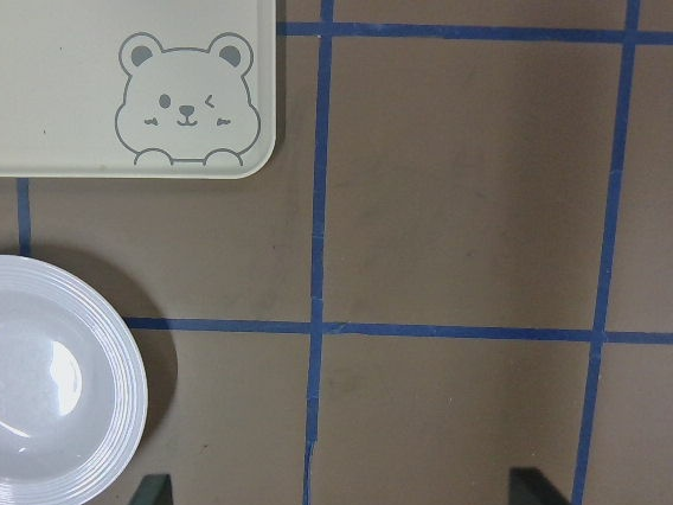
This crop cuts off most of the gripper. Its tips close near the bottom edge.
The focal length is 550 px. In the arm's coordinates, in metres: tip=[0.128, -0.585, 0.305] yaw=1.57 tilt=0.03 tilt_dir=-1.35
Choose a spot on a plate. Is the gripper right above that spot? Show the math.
Plate: at (31, 378)
Where the gripper would land: (320, 317)
Error right in the image ≈ -0.251 m
Error up in the image ≈ -0.049 m
Image right, in the arm's axes = (cos(yaw), sin(yaw)) = (cos(1.57), sin(1.57)) = (0.001, 1.000)
Image up, in the arm's axes = (-sin(yaw), cos(yaw)) = (-1.000, 0.001)
Move = error right * image right + error up * image up = -0.251 * (0.001, 1.000) + (-0.049) * (-1.000, 0.001) = (0.049, -0.251) m
Target = tip + move = (0.128, -0.585) + (0.049, -0.251) = (0.177, -0.836) m
Distance to move = sqrt(0.049^2 + (-0.251)^2) = 0.256 m
Lined up (within 0.02 m)? 0.256 >= 0.02, so no
